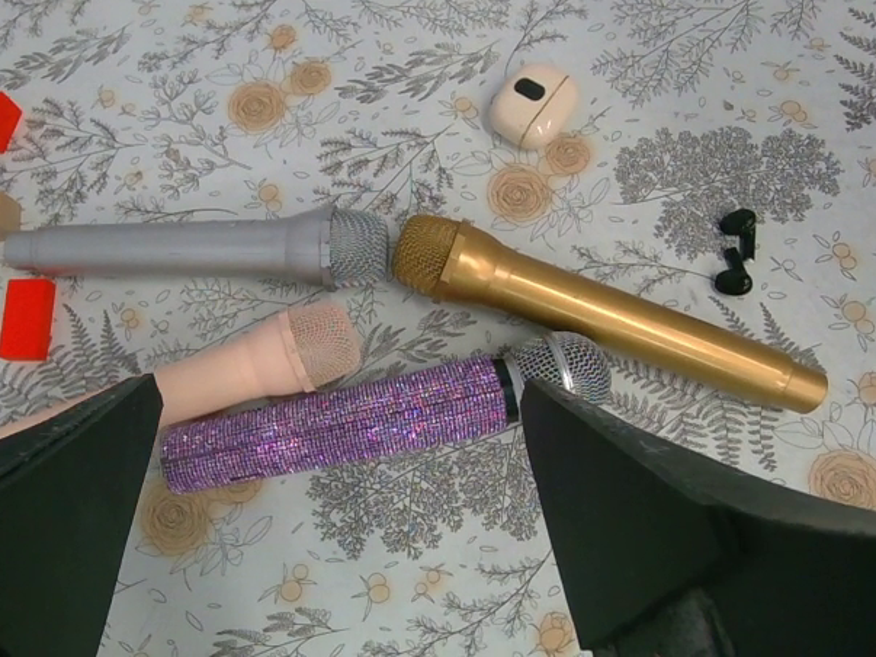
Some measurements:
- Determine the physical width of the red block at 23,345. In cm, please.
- Approximately 2.8 centimeters.
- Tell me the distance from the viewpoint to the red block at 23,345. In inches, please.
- The red block at 23,345 sits about 14.9 inches away.
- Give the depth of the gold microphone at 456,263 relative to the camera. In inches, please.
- Maybe 13.0 inches.
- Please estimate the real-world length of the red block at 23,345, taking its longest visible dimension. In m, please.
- About 0.050 meters, I think.
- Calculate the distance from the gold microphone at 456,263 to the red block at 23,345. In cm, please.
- It's about 26.2 centimeters.
